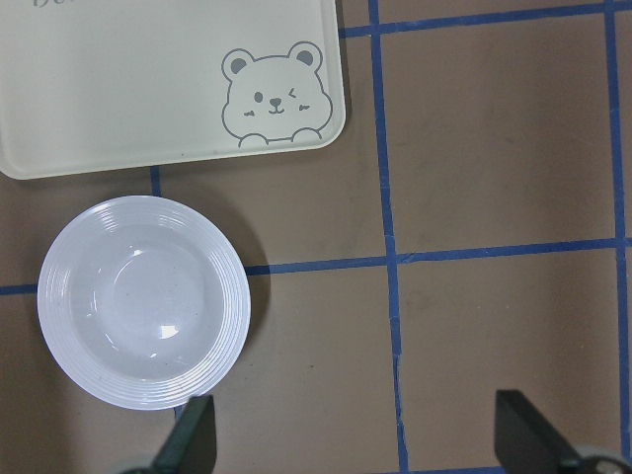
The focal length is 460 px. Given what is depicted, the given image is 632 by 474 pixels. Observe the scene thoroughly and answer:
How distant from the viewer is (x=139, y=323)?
1.641 feet

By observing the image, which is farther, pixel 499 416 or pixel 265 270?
pixel 265 270

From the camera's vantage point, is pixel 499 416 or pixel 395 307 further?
pixel 395 307

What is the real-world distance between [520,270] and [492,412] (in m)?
0.156

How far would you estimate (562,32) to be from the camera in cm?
46.1

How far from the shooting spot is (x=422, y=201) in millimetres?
481

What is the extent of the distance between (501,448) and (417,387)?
36.9 centimetres

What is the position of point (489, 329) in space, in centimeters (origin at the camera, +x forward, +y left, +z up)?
(48.7, -18.1, -9.8)

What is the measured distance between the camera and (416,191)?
0.480m

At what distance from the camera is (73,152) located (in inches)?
19.36

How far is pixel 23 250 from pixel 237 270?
25.1cm

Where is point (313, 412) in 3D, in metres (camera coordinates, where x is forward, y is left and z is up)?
(0.503, 0.005, -0.192)

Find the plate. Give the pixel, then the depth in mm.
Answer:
(143,301), 499 mm

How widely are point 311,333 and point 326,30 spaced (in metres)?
0.317

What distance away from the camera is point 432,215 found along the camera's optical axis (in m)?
0.481

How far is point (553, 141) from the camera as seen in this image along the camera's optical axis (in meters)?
0.470

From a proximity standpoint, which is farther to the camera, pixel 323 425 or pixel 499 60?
pixel 323 425

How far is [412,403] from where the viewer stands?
0.497 meters
